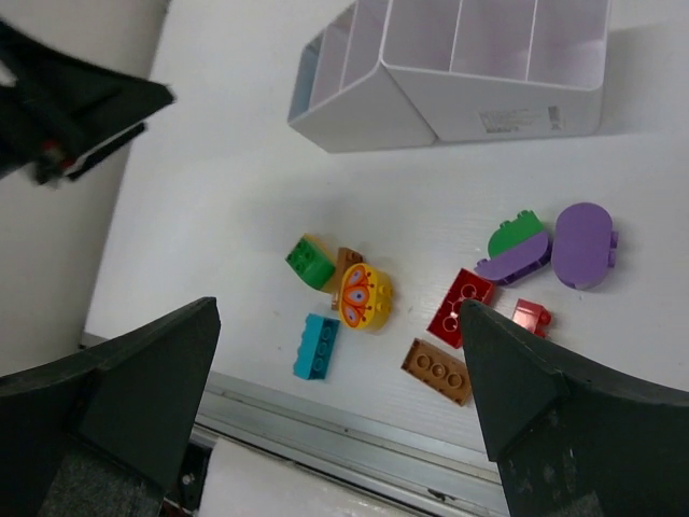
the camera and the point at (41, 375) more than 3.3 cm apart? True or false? true
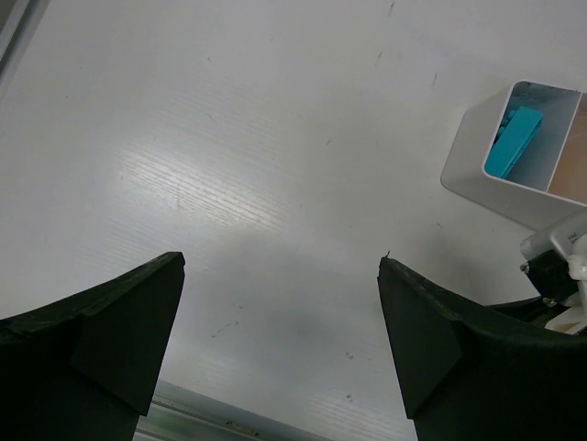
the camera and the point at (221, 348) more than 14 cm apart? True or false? true
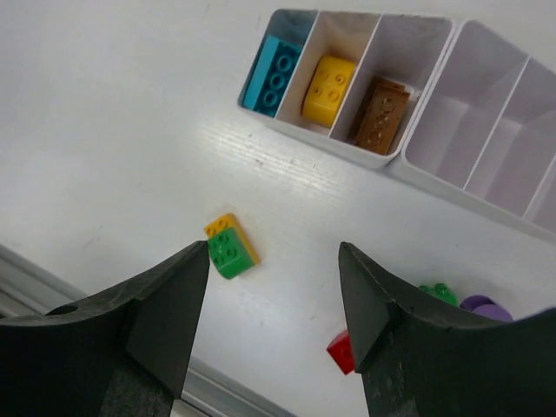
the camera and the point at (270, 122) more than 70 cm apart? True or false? false
